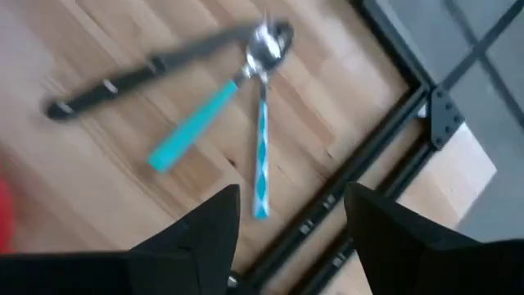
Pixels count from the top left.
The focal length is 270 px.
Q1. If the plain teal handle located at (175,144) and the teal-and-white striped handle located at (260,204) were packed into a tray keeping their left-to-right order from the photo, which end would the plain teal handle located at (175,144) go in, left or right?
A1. left

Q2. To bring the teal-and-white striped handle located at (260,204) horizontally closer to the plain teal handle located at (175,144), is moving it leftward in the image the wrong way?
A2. no

